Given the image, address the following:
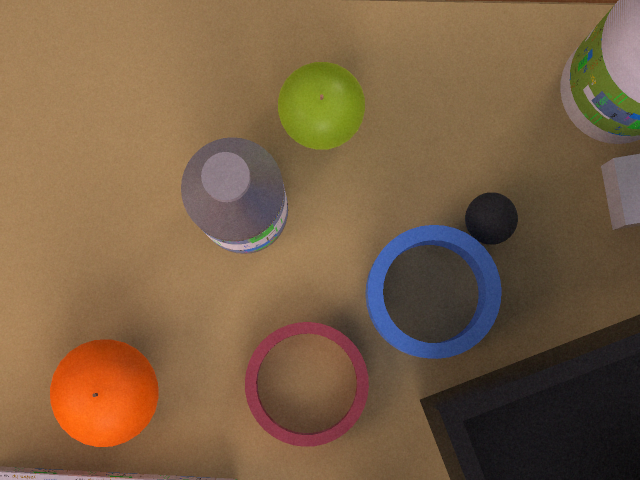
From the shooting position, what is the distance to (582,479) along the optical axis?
1.04m

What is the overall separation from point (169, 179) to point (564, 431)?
0.36 metres

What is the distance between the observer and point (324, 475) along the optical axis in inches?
40.91

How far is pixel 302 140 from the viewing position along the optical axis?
1018 mm

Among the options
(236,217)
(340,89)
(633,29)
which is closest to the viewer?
(633,29)

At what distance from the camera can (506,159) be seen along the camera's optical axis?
1.06m

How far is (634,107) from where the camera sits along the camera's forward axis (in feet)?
3.02

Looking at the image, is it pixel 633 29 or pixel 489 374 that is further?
pixel 489 374

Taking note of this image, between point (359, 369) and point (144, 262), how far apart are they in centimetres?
18.6

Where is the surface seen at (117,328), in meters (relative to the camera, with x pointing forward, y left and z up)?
(1.048, 0.156, -0.068)

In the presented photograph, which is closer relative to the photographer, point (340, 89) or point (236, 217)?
point (236, 217)

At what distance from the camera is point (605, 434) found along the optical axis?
103.9 centimetres

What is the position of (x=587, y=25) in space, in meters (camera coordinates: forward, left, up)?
(1.066, -0.210, 0.168)

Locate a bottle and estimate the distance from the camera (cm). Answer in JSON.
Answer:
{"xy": [235, 195], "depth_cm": 84.0}

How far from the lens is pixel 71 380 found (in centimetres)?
97.6

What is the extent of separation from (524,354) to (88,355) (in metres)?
0.33

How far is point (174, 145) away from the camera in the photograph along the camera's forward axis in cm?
105.8

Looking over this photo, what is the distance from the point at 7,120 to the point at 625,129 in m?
0.47
